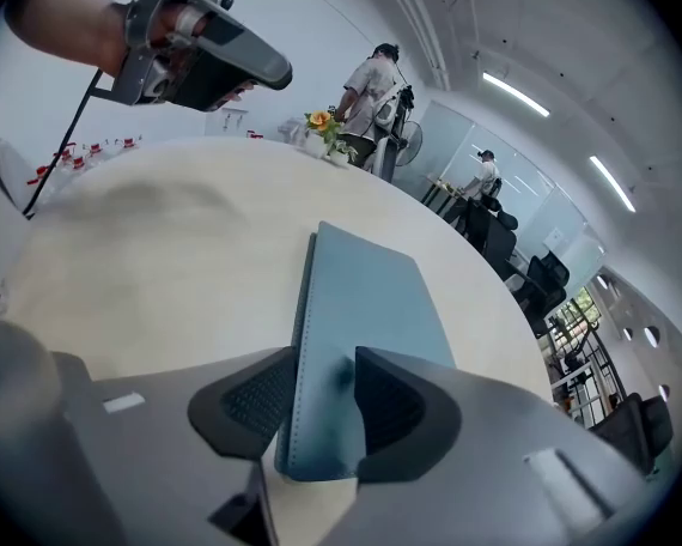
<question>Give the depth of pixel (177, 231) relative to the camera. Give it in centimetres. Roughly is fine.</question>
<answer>13 centimeters.</answer>
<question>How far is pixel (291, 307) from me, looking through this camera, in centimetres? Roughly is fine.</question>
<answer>14 centimeters.</answer>
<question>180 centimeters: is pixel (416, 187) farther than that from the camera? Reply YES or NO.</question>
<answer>YES.</answer>
